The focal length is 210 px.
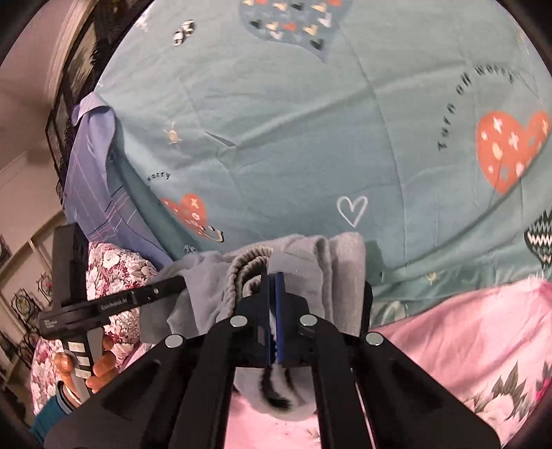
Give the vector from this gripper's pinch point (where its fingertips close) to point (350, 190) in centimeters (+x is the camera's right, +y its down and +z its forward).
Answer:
(9.8, -8.2, 12.8)

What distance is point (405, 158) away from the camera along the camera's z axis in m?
0.203

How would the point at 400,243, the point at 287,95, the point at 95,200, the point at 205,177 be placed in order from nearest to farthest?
the point at 287,95, the point at 400,243, the point at 205,177, the point at 95,200

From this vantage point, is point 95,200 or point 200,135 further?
point 95,200

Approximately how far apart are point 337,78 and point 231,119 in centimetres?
15.3

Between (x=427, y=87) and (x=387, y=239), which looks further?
(x=387, y=239)

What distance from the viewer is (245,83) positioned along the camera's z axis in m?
0.229

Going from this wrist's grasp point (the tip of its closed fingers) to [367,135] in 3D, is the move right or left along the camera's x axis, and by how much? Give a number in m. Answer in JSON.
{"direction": "right", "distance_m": 0.106}

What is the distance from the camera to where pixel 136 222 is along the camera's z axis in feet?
1.546

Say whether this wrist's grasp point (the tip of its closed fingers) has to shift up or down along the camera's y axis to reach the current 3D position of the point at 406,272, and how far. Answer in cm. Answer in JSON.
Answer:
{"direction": "down", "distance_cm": 3.6}

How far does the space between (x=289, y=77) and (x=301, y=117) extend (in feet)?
0.177

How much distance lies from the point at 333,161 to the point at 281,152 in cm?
6.9

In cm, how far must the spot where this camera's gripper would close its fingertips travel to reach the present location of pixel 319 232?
20.0

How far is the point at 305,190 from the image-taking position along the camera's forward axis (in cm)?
28.6

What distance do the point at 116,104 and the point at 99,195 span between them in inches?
16.45

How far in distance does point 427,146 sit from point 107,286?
0.760 meters

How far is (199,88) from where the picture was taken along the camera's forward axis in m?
0.255

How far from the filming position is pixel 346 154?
0.769ft

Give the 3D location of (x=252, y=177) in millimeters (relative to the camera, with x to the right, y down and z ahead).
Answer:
(-32, -71, 311)

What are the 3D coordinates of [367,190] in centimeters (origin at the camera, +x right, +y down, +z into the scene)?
(11.9, -4.4, 24.7)

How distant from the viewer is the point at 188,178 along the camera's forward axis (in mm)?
369

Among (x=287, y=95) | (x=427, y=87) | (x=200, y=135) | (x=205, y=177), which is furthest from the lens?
(x=205, y=177)

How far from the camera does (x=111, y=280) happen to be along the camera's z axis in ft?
1.527

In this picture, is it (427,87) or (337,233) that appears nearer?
(427,87)

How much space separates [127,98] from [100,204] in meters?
0.522

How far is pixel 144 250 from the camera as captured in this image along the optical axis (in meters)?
0.537

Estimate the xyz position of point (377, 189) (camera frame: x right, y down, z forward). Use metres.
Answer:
(0.130, -0.045, 0.241)
